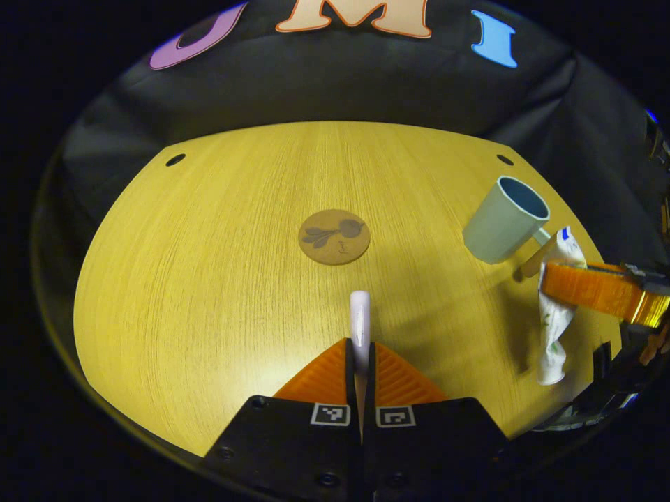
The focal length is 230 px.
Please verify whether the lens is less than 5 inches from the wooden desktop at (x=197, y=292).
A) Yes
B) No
B
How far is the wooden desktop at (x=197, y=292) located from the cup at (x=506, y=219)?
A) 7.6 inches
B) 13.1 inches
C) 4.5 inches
B
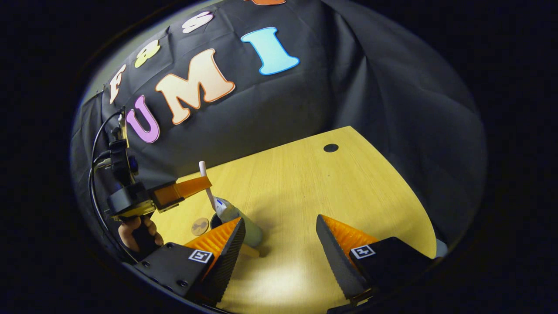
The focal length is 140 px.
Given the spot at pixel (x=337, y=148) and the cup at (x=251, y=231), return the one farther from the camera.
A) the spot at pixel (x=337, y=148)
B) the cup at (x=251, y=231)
A
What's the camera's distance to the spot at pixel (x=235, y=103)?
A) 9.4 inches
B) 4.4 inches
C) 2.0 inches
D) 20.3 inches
D
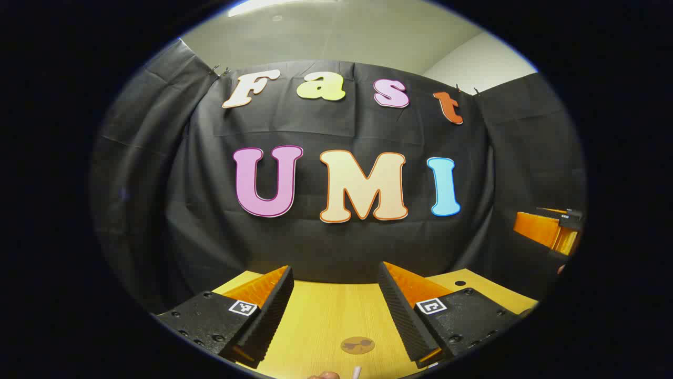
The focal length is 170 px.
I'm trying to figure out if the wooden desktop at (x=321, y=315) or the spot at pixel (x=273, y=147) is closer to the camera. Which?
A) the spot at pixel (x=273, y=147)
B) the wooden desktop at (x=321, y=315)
B
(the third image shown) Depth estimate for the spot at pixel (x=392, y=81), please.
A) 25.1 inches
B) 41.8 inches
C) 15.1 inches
A
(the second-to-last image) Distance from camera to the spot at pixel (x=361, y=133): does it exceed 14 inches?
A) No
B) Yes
B
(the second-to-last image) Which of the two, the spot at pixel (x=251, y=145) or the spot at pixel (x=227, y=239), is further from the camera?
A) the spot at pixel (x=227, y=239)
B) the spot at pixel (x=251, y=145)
B
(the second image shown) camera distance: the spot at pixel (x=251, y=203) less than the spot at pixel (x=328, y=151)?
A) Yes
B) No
A
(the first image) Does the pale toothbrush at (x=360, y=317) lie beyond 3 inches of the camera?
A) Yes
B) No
A
